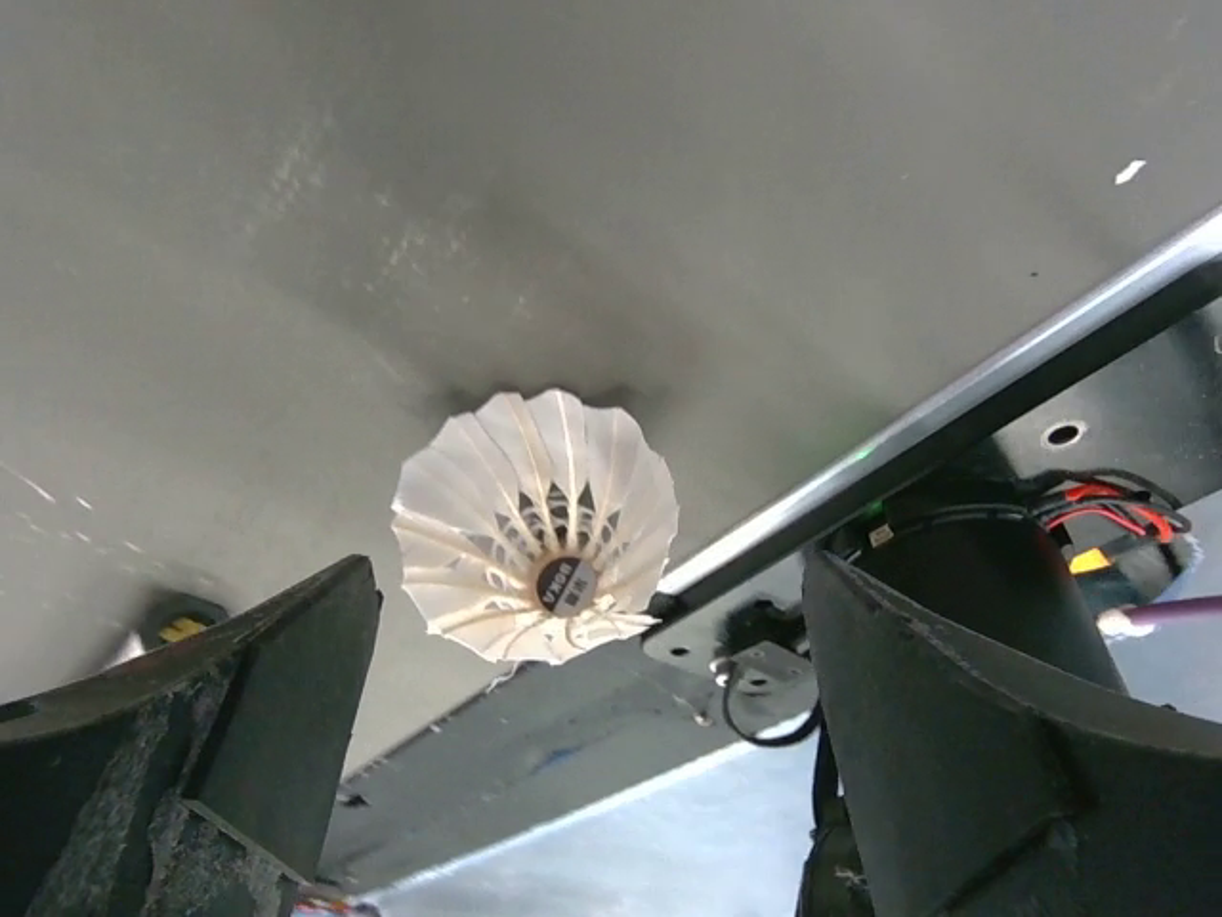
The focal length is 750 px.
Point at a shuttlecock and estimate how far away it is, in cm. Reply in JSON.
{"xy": [537, 514], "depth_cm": 19.8}
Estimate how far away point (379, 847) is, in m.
0.471
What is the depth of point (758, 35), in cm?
12.5
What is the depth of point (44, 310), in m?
0.165
